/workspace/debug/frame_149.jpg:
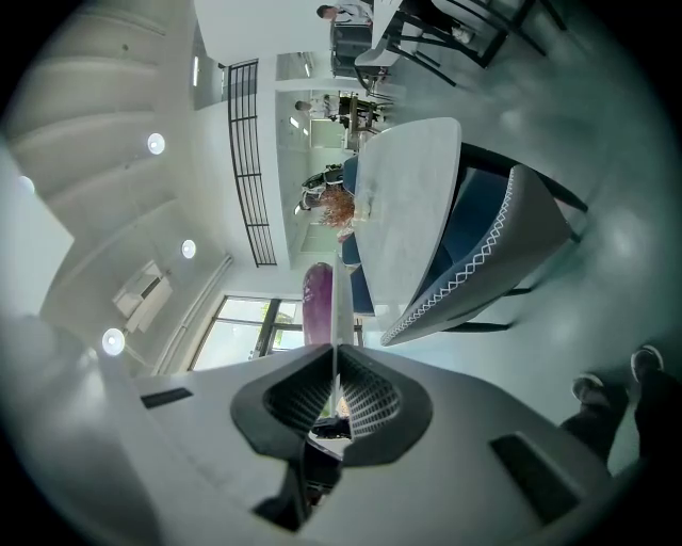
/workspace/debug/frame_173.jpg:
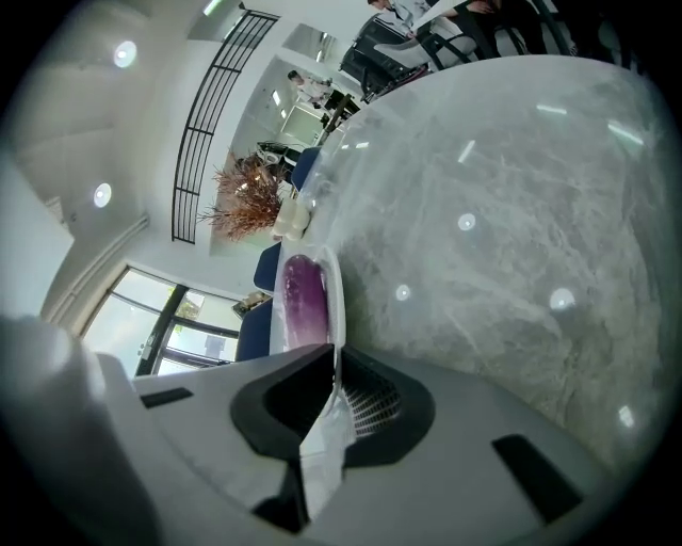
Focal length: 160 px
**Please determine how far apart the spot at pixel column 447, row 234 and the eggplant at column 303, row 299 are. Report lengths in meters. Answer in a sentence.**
As the crow flies, the spot at pixel column 447, row 234 to the eggplant at column 303, row 299 is 0.12 m.

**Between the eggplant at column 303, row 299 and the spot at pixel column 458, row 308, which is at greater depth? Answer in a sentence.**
Between the eggplant at column 303, row 299 and the spot at pixel column 458, row 308, the more distant from the lens is the eggplant at column 303, row 299.

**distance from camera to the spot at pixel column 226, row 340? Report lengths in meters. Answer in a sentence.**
From where the picture was taken, the spot at pixel column 226, row 340 is about 3.04 m away.

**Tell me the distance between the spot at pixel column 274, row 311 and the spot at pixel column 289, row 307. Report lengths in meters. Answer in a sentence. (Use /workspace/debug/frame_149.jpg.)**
The real-world distance between the spot at pixel column 274, row 311 and the spot at pixel column 289, row 307 is approximately 0.47 m.

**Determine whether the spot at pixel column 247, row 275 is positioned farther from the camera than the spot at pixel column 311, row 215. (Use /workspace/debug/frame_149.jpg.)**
nope

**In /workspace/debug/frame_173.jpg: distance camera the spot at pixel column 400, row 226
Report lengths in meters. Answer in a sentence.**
The depth of the spot at pixel column 400, row 226 is 0.12 m.

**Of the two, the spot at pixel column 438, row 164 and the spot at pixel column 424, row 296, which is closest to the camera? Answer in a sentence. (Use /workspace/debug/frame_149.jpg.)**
Weighing the spot at pixel column 438, row 164 against the spot at pixel column 424, row 296 for camera distance, the nearer is the spot at pixel column 424, row 296.

